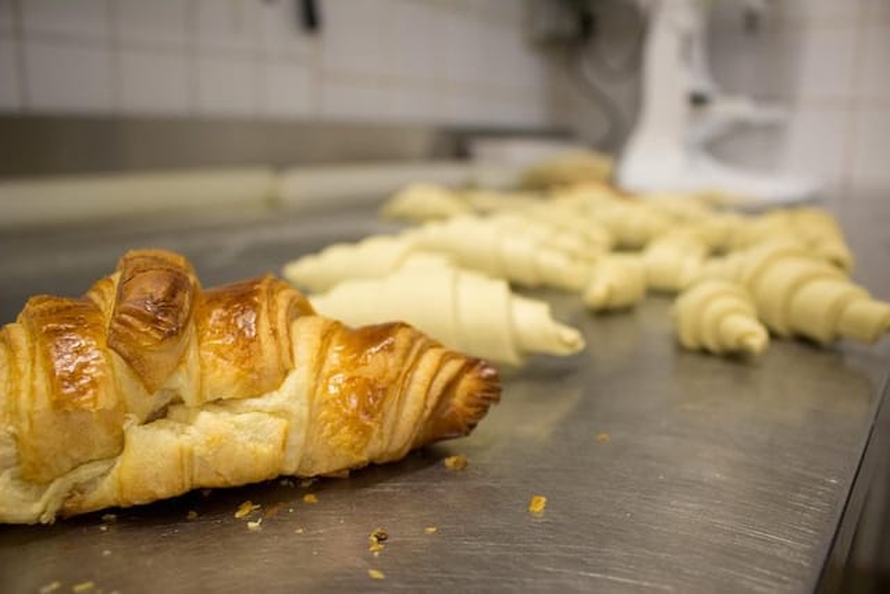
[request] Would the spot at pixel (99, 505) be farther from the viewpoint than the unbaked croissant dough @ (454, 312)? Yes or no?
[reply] No
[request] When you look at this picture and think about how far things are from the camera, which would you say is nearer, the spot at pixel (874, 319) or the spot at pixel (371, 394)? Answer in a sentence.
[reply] The spot at pixel (371, 394) is closer to the camera.
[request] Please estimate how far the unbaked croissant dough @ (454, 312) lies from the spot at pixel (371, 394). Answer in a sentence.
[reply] My estimate is 11.7 cm.
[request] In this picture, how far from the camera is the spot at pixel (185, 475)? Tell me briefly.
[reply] Roughly 42.3 cm.
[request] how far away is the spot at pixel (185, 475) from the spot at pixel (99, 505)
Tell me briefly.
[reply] Looks like 3.1 cm.
